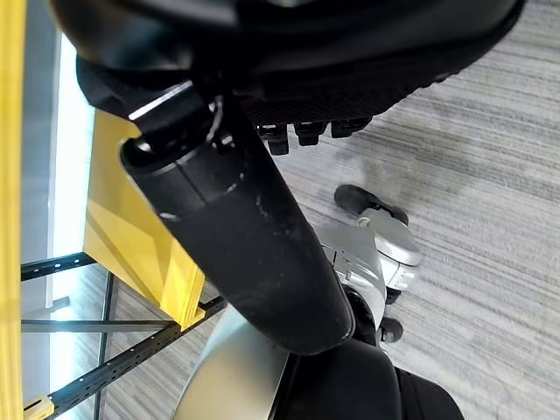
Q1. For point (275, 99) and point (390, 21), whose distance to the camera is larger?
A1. point (275, 99)

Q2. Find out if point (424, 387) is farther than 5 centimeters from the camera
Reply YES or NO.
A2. YES

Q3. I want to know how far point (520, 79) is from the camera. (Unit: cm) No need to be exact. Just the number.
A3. 50

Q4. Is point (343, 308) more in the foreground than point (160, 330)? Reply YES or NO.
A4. YES

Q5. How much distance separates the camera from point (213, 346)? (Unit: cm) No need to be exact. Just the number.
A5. 11

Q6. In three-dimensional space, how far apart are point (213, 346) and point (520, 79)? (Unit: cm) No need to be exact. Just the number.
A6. 71

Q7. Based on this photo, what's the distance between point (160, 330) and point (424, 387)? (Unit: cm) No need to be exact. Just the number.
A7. 73

